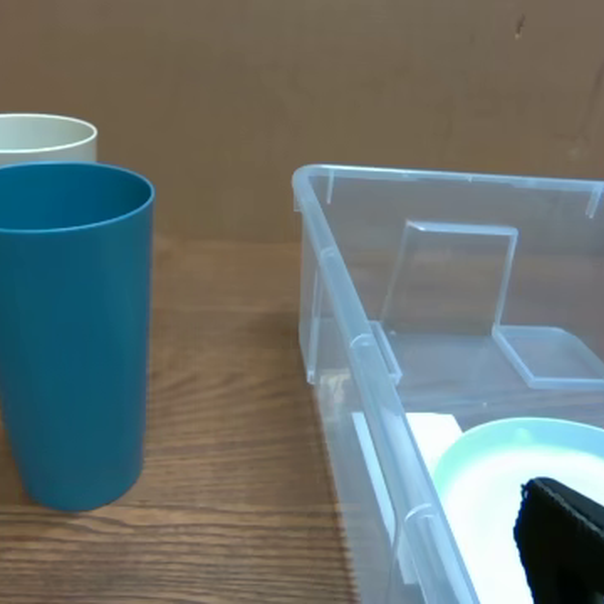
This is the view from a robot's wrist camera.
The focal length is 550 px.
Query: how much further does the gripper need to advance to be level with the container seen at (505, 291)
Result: ~35 centimeters.
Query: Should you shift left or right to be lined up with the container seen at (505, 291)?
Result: Right.
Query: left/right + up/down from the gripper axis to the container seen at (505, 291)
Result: Right 21 centimeters, down 12 centimeters.
